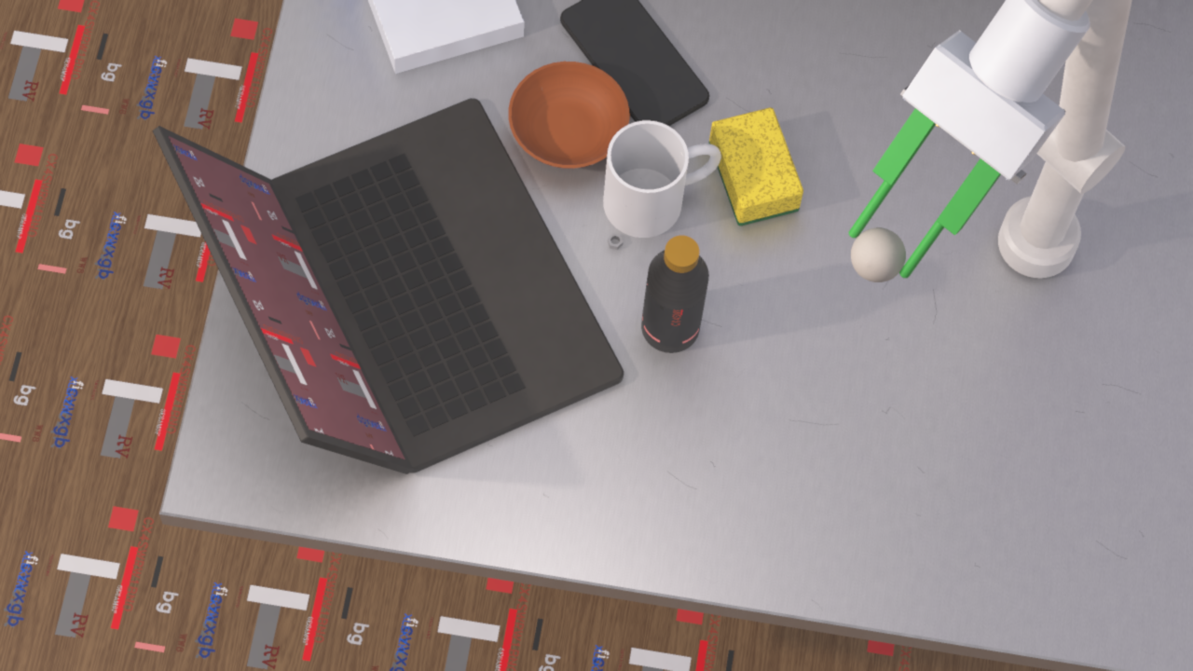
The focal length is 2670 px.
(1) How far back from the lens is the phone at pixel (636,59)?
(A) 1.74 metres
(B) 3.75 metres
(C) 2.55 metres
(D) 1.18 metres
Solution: C
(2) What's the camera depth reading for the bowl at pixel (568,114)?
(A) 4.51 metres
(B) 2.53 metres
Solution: B
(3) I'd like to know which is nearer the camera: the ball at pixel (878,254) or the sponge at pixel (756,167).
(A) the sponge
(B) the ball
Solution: B
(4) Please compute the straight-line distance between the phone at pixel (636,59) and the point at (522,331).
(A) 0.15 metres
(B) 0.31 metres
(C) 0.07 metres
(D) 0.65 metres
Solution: B
